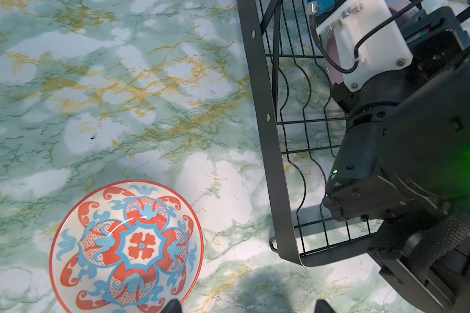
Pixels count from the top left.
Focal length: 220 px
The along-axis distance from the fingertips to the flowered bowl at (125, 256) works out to 12.0 cm.
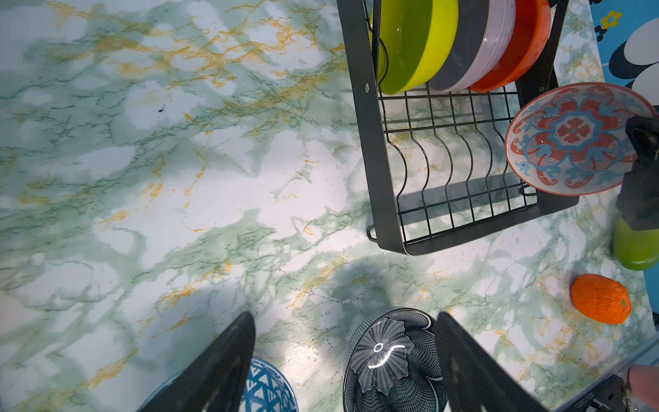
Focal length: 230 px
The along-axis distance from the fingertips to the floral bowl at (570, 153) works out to 19.2 cm.
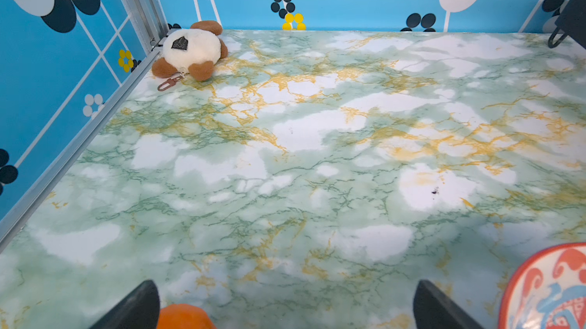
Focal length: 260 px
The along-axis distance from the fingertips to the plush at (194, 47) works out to 26.5 cm.
